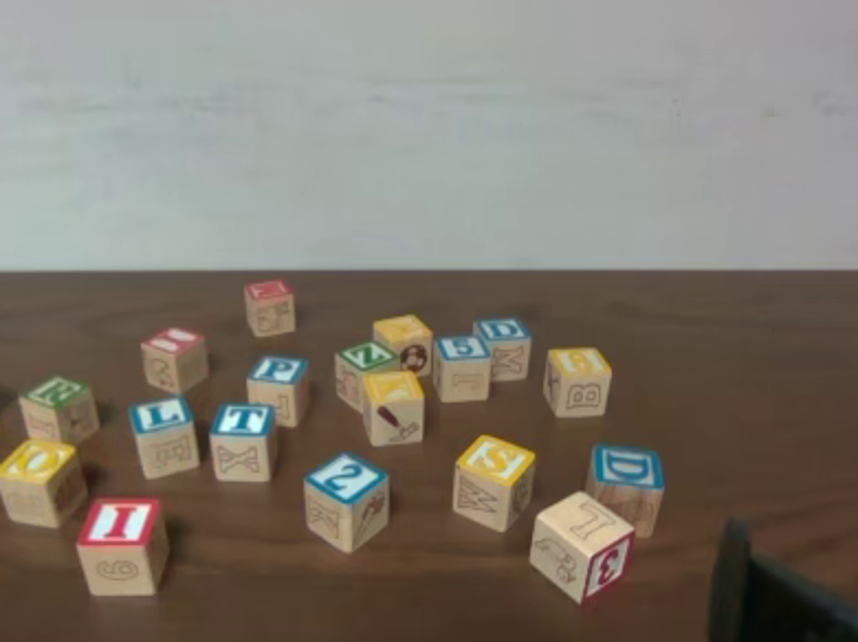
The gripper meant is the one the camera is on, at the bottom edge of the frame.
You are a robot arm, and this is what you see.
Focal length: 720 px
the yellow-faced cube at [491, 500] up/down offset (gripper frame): 5.0 inches down
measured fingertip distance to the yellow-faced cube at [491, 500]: 10.2 inches
